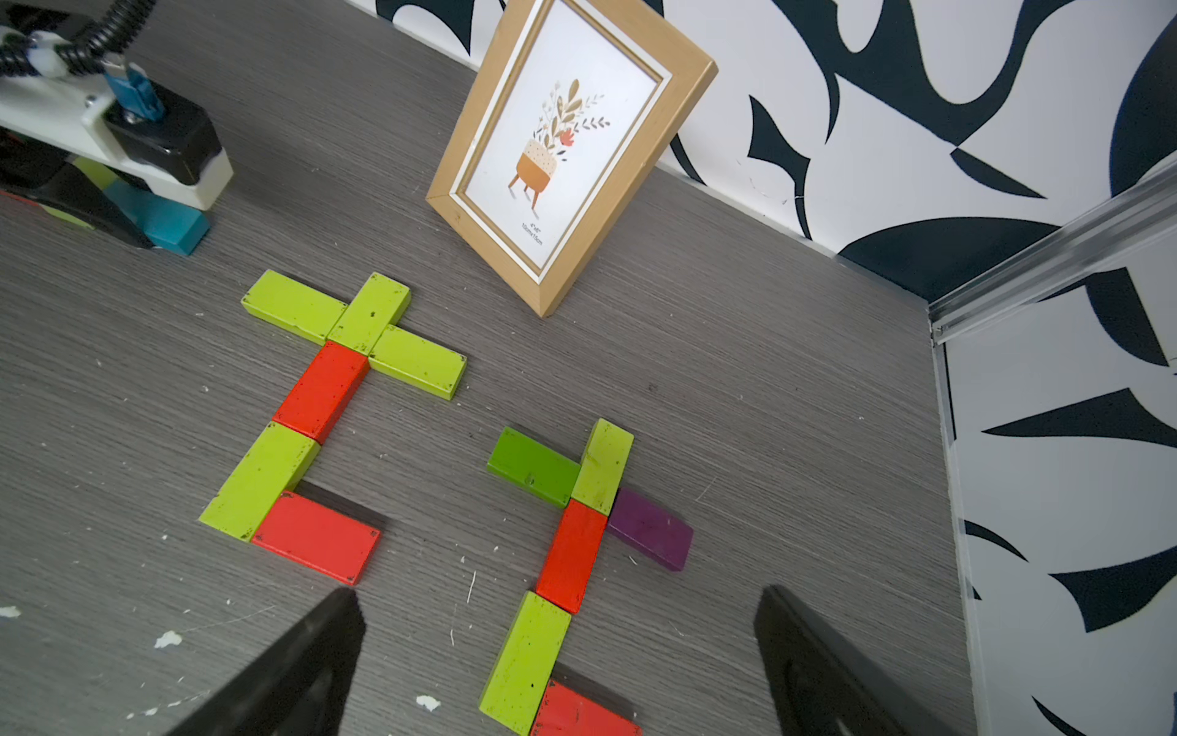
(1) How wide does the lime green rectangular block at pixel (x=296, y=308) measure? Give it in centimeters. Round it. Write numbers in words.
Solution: Three centimetres
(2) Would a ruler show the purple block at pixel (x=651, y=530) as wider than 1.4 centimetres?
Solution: Yes
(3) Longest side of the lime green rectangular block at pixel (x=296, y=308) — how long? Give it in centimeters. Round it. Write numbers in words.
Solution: Six centimetres
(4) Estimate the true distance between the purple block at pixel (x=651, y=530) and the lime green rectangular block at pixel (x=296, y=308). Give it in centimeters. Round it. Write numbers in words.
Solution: Twenty-eight centimetres
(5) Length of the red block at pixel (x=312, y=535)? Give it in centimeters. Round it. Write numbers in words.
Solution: Six centimetres
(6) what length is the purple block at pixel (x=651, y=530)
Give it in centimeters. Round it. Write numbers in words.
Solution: Six centimetres
